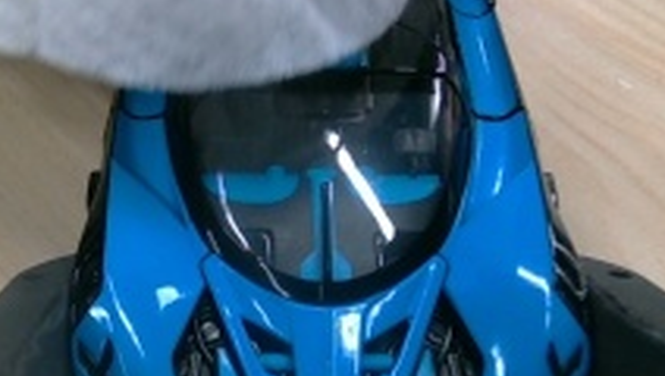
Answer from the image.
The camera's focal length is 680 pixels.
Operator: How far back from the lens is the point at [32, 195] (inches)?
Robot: 4.7 in
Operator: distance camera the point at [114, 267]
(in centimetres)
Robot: 7.6 cm
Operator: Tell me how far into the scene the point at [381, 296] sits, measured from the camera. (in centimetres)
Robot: 7.6 cm
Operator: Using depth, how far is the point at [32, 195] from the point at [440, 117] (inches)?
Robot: 3.0 in
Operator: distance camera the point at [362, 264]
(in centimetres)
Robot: 7.9 cm
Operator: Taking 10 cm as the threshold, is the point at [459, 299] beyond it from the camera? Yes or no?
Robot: No
